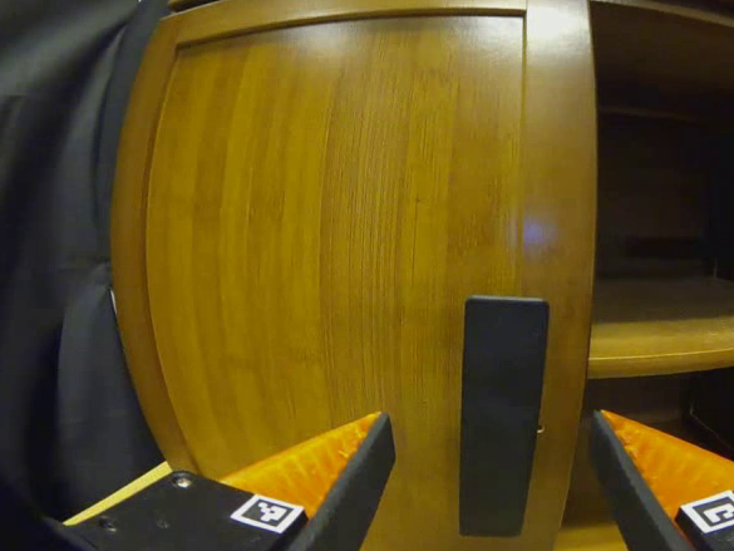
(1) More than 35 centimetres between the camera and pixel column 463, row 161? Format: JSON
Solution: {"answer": false}
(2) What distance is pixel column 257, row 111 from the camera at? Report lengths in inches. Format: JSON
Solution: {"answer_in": 7.3}
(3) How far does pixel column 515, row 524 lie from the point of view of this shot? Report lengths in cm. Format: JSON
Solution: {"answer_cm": 14.7}
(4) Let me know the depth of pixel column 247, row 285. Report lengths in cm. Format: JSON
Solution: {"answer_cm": 20.1}
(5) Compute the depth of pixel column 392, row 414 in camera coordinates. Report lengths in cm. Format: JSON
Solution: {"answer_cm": 19.1}
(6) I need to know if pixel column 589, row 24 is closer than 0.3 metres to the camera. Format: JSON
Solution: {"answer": true}
